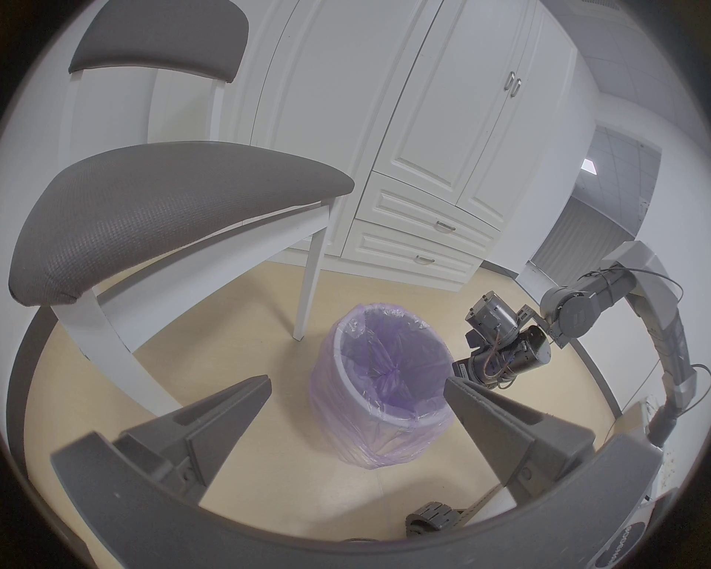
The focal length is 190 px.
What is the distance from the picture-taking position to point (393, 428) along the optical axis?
209mm

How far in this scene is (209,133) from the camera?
0.980 feet

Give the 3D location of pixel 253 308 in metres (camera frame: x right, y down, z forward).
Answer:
(-0.316, 0.070, 0.557)

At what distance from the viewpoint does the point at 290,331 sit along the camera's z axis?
1.781ft

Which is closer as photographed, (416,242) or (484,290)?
(416,242)

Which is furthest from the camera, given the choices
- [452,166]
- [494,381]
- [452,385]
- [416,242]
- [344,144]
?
[416,242]

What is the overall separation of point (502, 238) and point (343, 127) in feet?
6.18

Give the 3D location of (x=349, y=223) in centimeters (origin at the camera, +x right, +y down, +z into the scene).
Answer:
(-2.1, -23.5, 71.0)

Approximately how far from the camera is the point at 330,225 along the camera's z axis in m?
0.34

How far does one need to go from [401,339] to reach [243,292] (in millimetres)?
520

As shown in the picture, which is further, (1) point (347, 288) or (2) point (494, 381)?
(1) point (347, 288)

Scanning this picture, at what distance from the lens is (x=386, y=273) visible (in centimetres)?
91.2

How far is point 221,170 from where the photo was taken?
0.11 meters

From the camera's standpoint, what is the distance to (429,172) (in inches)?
24.43

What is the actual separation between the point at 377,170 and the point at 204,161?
58.5cm

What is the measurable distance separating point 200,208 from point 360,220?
2.199 ft

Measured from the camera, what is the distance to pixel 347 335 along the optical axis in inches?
12.45

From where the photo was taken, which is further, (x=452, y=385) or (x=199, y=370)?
(x=199, y=370)

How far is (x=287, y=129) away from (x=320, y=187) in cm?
47.7

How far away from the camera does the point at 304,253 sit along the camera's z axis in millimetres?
771

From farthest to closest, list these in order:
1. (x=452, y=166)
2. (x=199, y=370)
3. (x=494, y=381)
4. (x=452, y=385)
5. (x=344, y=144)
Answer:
(x=452, y=166) → (x=344, y=144) → (x=199, y=370) → (x=494, y=381) → (x=452, y=385)

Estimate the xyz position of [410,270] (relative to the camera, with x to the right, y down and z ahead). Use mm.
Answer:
(272, -77, 921)

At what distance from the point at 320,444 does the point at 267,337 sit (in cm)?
30.5
